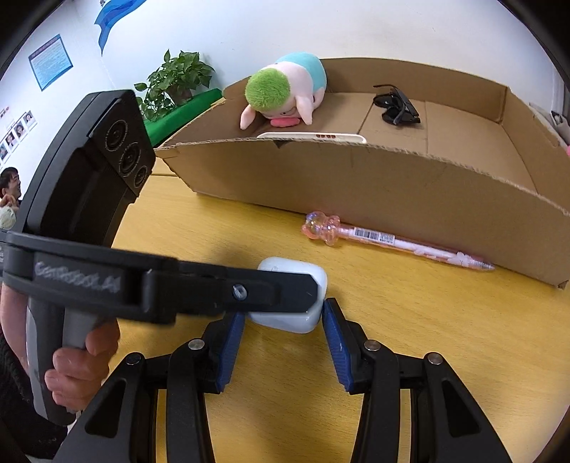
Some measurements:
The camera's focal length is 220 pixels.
Looking at this photo, what's the depth of the point at (316, 291)? -> 10.1 centimetres
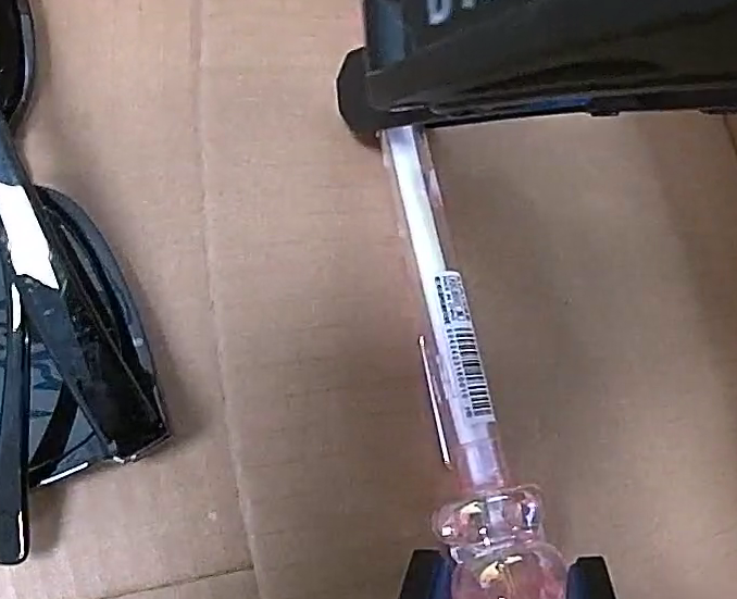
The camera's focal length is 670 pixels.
Looking at this photo, what's the depth of the point at (20, 498)? -> 10.3 centimetres
